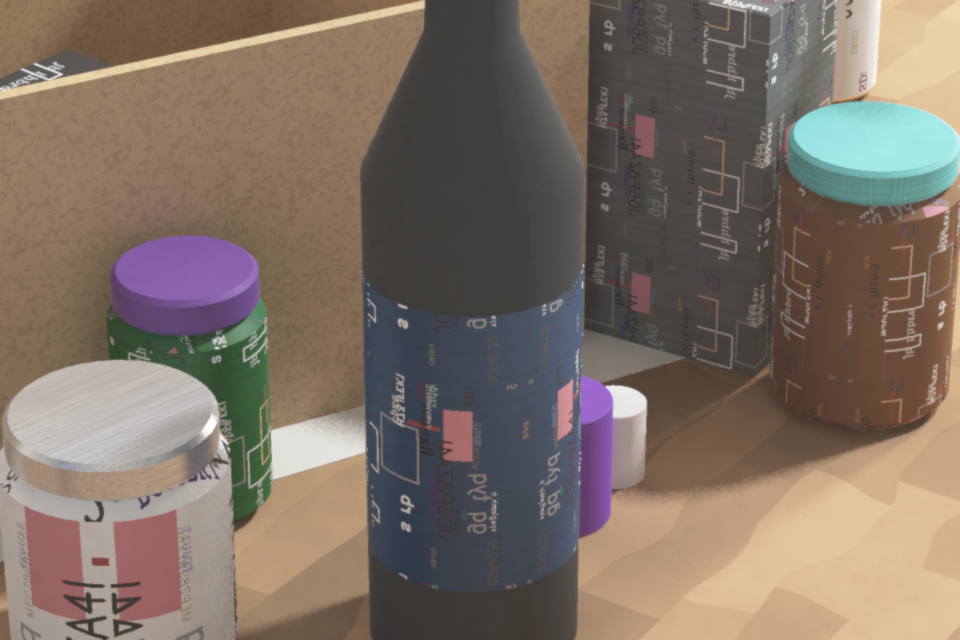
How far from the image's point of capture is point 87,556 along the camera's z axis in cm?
111.4

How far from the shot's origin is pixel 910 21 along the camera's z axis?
166.8cm

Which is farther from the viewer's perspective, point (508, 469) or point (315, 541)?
point (315, 541)

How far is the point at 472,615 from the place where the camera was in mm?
1142

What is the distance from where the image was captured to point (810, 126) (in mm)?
1288

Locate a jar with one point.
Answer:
[117,507]

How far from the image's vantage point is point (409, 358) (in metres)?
1.099

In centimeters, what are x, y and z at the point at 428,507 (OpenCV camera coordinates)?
(-1.8, 6.5, 112.4)

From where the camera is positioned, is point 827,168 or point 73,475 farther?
point 827,168

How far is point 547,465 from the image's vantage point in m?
1.123

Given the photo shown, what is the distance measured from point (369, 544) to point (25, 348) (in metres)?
0.168

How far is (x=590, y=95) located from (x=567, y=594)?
25.3 centimetres

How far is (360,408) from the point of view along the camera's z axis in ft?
4.348

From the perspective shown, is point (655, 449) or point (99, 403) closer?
point (99, 403)

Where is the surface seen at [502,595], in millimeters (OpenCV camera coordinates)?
(8, 97, 1139)

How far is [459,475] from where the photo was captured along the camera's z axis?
3.654ft

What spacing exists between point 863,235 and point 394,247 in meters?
0.252

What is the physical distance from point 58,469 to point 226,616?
93 millimetres
